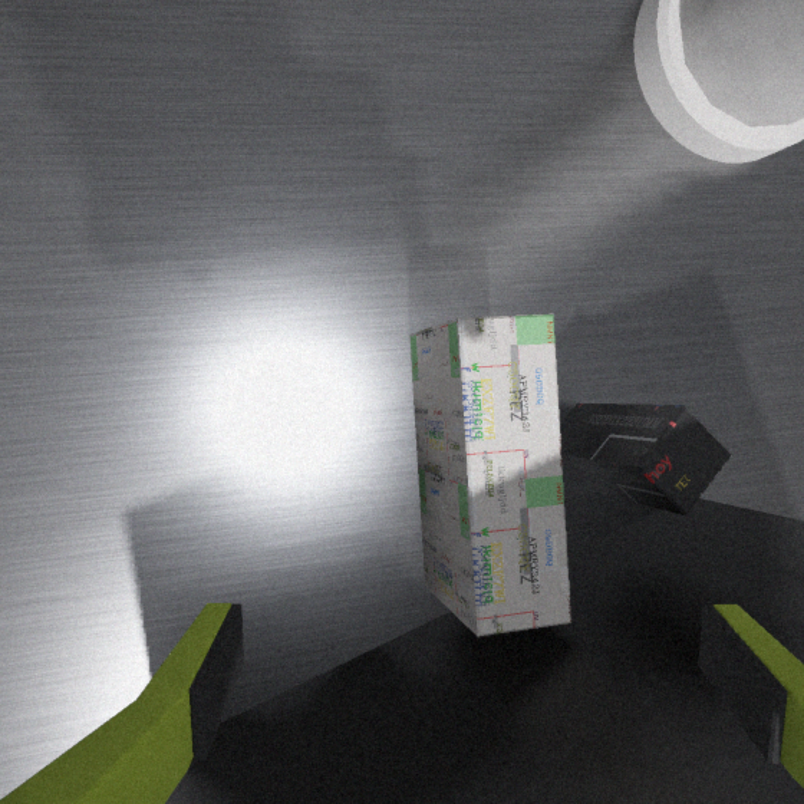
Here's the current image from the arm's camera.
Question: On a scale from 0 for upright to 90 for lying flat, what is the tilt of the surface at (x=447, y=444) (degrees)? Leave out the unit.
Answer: 0

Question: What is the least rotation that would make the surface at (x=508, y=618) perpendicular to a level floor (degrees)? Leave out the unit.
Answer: 90

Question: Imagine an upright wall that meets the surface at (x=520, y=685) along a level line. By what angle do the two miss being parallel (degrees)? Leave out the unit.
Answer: 0

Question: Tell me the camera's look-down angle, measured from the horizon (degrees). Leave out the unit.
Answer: 77

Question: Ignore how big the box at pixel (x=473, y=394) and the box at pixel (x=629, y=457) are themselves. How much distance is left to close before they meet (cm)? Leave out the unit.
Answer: 2

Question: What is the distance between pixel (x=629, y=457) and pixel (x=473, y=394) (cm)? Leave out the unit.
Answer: 5

